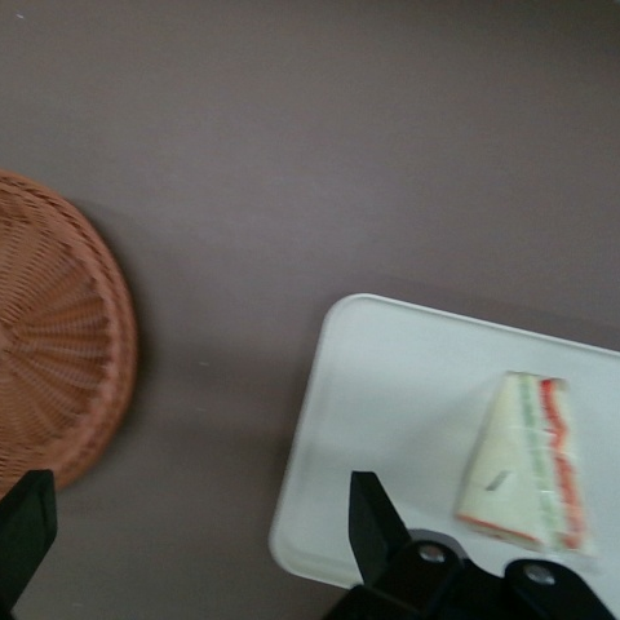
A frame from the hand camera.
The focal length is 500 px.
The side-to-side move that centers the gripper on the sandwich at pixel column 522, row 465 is 22.5 centimeters right.
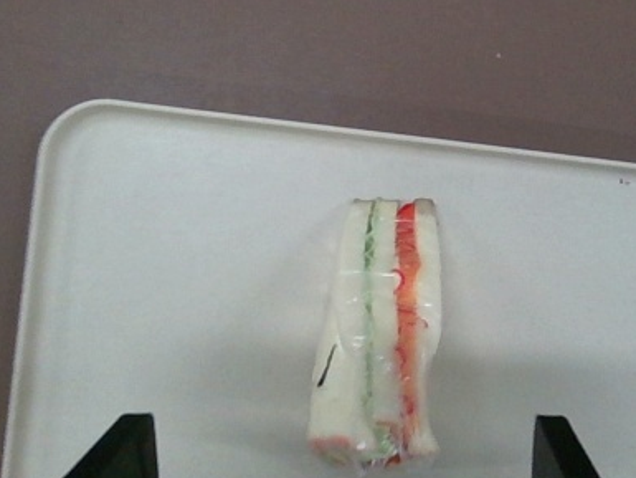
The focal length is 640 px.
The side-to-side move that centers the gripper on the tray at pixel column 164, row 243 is 11.3 centimeters left.
